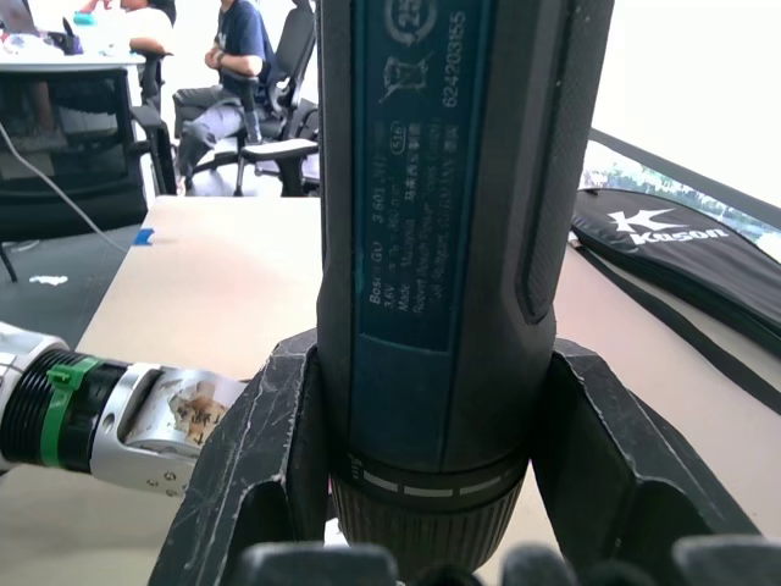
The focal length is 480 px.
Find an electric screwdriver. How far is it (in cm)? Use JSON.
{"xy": [457, 103], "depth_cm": 5.5}
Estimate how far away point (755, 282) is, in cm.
52.4
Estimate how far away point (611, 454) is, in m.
0.060
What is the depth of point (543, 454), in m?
0.081
